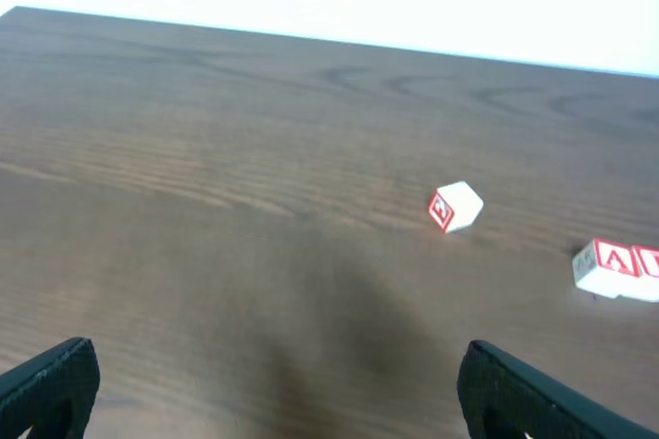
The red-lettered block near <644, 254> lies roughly 36.9 cm from the fingertips.
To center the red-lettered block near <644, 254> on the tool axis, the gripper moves 29.6 cm right and 9.0 cm down.
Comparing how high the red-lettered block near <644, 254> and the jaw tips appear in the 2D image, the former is higher.
